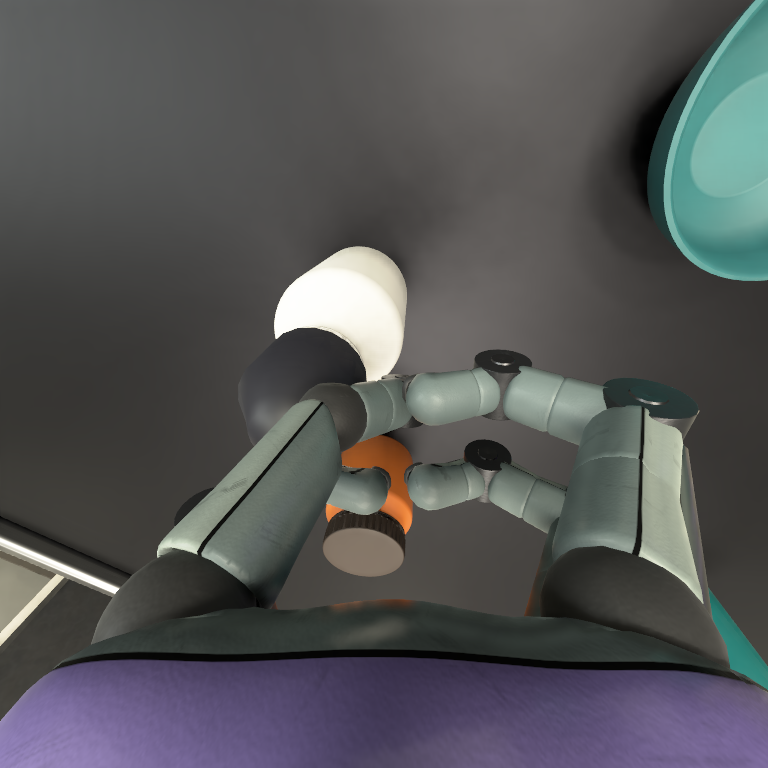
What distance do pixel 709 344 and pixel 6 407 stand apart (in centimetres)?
65.2

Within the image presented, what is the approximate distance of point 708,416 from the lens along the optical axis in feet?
0.862

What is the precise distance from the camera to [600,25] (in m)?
0.157

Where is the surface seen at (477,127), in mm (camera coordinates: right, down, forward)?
(54, -149, 181)

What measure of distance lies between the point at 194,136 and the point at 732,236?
0.330m

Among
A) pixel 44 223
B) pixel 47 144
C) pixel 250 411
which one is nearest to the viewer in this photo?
pixel 250 411

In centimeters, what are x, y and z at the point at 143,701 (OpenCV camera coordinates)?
(-2.1, 2.7, 2.7)

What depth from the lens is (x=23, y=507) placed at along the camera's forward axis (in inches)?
16.70

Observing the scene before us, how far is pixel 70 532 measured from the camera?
17.57 inches

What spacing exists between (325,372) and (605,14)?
8.98 inches

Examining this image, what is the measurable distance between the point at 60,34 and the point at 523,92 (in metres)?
0.262

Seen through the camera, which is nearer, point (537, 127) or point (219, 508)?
point (219, 508)

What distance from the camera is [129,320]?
0.868 ft

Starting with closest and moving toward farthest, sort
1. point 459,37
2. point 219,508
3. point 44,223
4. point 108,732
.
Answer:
point 108,732
point 219,508
point 459,37
point 44,223

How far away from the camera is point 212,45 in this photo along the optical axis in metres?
0.173

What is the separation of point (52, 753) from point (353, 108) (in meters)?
0.246

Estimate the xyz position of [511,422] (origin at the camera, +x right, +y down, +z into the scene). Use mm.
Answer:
(116, 35, 283)

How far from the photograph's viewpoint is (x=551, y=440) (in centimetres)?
29.0

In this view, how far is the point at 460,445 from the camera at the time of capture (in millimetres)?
302

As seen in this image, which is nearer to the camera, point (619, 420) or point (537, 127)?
point (619, 420)

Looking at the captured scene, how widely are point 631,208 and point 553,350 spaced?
0.327ft

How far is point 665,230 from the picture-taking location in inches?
6.42

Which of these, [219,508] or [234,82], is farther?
[234,82]
